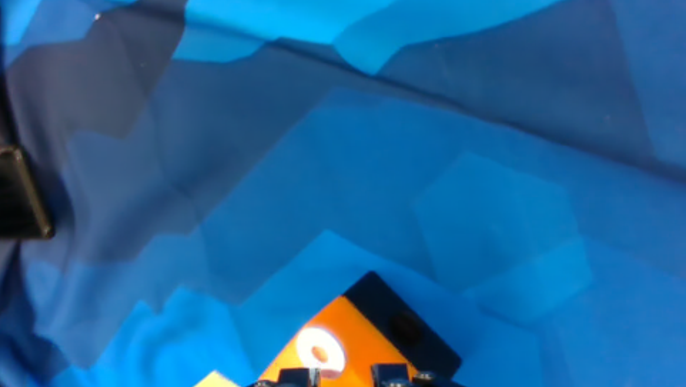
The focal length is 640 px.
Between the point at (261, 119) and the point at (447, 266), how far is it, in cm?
13
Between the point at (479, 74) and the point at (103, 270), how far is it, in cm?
34
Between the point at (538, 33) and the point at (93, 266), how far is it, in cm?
38
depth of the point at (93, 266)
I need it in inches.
20
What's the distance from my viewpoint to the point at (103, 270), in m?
0.49
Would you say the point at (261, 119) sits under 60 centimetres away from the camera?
yep
